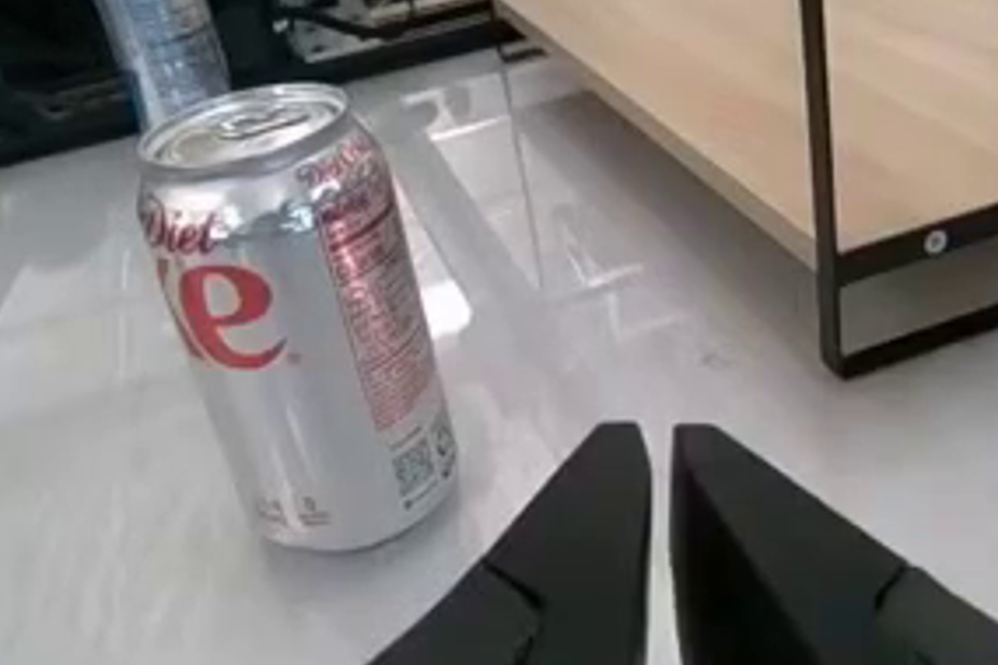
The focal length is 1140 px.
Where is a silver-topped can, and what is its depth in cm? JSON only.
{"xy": [271, 201], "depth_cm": 27.4}
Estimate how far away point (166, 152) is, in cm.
28.3
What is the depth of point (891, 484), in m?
0.32
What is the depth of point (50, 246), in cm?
55.7
